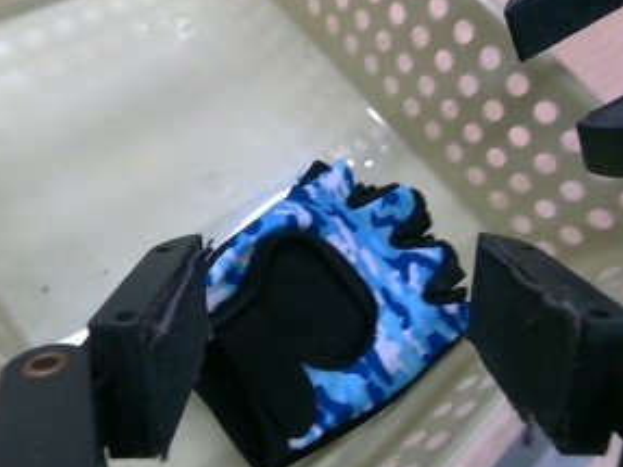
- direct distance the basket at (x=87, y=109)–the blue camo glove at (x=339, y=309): 144 millimetres.
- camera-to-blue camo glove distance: 174 millimetres.
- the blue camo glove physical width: 112 millimetres.
